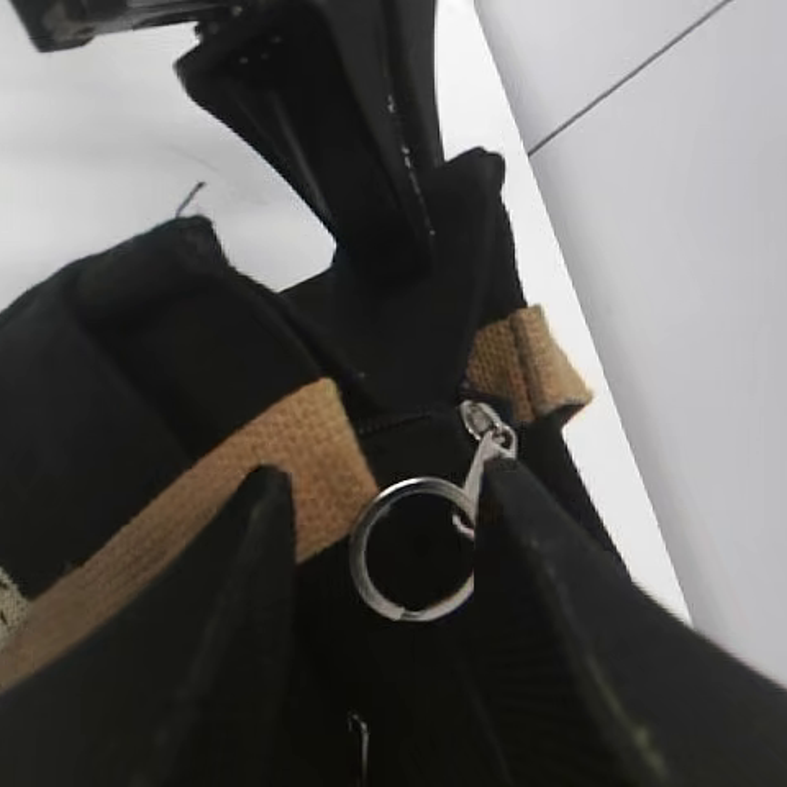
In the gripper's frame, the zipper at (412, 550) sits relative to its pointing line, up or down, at 1.5 centimetres down.
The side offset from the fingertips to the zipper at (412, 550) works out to 0.4 centimetres right.
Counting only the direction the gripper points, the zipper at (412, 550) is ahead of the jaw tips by 1.6 centimetres.
